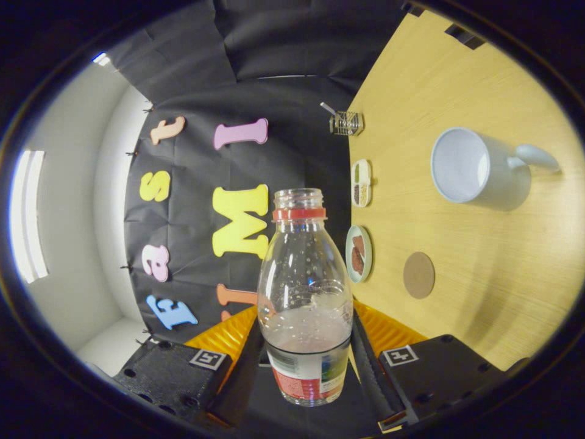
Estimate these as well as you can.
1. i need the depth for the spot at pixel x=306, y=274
I'd say 93 mm.
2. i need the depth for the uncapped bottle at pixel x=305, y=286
I'd say 92 mm.
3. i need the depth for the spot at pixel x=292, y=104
I'd say 869 mm.
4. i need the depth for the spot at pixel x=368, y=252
I'd say 517 mm.
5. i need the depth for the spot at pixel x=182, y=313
I'd say 887 mm.
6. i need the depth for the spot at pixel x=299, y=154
I'd say 855 mm.
